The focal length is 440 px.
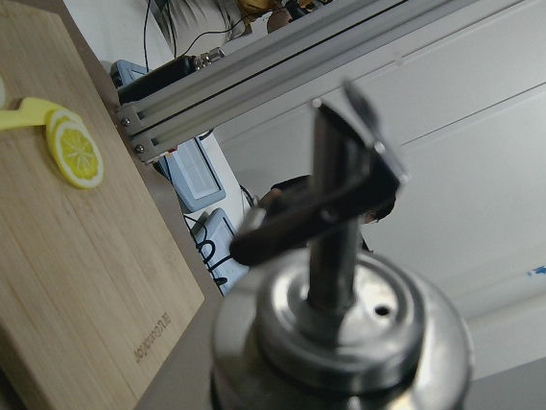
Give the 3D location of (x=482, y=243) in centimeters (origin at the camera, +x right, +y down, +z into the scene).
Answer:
(111.2, 20.4, 234.5)

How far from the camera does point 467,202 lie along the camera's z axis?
230.3cm

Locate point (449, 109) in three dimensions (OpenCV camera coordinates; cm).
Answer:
(88.3, -47.6, 220.1)

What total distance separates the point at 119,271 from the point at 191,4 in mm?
1202

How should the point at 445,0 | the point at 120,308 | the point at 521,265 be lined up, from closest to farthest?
the point at 120,308
the point at 445,0
the point at 521,265

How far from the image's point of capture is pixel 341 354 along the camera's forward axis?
0.509 ft

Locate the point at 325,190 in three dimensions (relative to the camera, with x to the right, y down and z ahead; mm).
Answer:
(18, -5, 152)

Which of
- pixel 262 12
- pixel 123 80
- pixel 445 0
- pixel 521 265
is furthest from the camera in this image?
pixel 521 265

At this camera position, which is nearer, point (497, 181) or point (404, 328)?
point (404, 328)

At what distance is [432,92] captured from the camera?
2.19 meters

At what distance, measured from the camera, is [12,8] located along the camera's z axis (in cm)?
37.0

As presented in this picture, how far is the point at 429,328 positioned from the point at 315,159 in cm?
8.1

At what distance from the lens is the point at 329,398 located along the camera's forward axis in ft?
0.51

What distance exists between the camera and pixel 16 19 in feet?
1.21

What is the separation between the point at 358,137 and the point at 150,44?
99.0 cm

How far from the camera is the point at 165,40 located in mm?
1143

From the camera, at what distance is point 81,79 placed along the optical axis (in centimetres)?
42.8

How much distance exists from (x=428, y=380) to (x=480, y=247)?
243.8 centimetres

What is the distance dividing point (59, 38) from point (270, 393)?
398 millimetres

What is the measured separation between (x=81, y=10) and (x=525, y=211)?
88.54 inches

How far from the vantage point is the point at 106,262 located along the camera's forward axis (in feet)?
1.15

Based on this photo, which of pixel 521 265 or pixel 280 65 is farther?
pixel 521 265

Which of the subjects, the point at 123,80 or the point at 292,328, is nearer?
the point at 292,328
